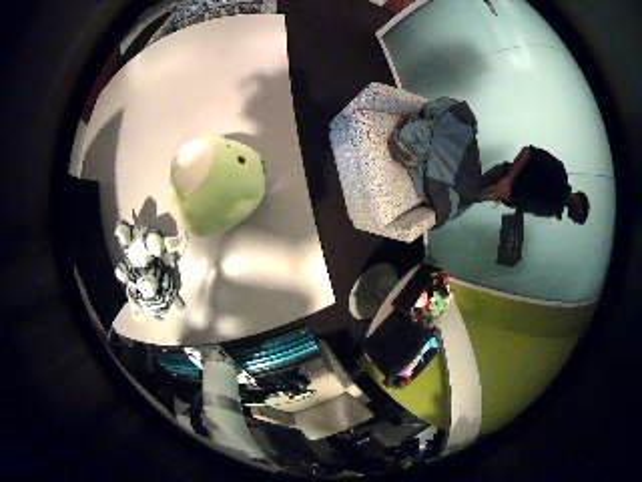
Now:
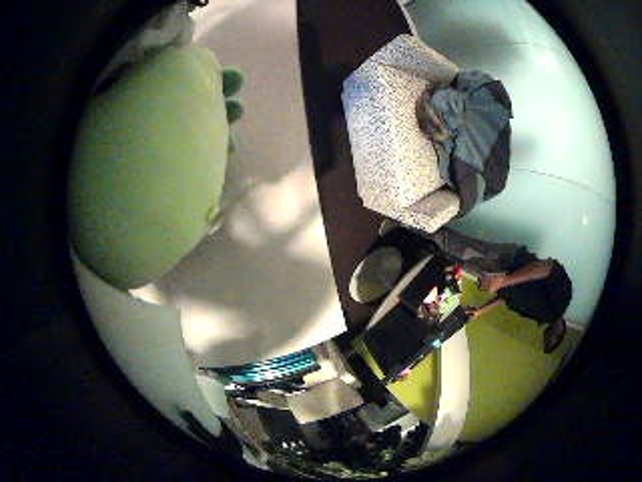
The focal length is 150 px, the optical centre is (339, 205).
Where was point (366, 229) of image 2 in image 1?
[361, 248]
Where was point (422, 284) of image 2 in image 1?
[412, 290]
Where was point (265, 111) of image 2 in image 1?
[289, 176]
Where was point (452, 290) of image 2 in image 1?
[442, 293]
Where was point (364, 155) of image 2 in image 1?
[349, 185]
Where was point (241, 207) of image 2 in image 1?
[280, 217]
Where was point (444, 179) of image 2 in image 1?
[420, 197]
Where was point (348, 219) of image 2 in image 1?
[343, 240]
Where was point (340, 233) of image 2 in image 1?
[335, 253]
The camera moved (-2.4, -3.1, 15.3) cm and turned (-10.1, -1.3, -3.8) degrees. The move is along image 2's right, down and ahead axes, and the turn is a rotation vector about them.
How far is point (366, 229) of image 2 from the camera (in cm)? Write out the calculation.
Match in image 1: (361, 248)
Lens distortion: small
With the camera's turn undone = (361, 248) rotated by (10.1, 1.3, 3.8) degrees = (362, 222)
Parallax in y = 222 - 229 = -7 px, too small to triangulate
Depth by eye ≈ 116.8 cm
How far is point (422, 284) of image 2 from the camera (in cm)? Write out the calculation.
Match in image 1: (412, 290)
Lens distortion: too large to triangulate
Depth by eye ≈ 71.2 cm
